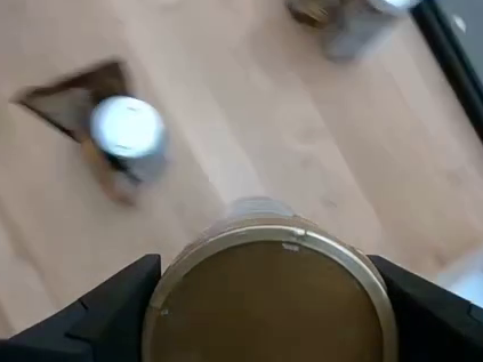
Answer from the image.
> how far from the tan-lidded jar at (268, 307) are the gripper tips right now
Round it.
around 3 centimeters
